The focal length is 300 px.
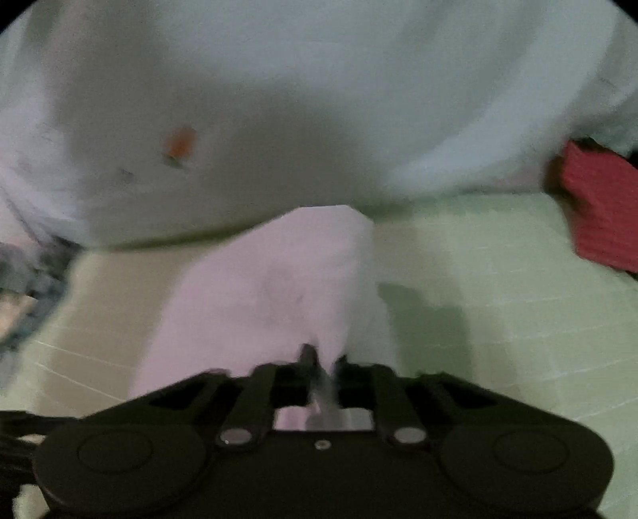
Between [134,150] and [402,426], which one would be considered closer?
[402,426]

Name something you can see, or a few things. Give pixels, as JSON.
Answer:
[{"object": "pink cloth", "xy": [271, 296]}]

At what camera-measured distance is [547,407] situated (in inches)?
7.45

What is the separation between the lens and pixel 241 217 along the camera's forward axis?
1.298ft

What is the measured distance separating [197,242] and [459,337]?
0.415m

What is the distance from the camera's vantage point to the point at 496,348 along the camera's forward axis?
246 millimetres

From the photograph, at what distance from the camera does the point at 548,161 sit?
1.099ft

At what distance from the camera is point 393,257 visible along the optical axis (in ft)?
1.193

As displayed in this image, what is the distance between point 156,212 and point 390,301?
354mm

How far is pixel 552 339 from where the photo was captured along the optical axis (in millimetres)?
231

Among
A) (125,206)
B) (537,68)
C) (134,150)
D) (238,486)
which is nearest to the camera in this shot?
(238,486)

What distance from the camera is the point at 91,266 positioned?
1.929 ft

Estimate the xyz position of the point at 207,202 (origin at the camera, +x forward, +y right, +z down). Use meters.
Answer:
(0.370, -0.161, -0.100)

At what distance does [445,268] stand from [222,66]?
33.3cm

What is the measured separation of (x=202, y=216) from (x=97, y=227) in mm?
260

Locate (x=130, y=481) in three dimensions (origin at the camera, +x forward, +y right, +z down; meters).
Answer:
(0.034, -0.034, 0.036)

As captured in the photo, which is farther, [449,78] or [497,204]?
[497,204]

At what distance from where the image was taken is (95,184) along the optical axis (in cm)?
33.9
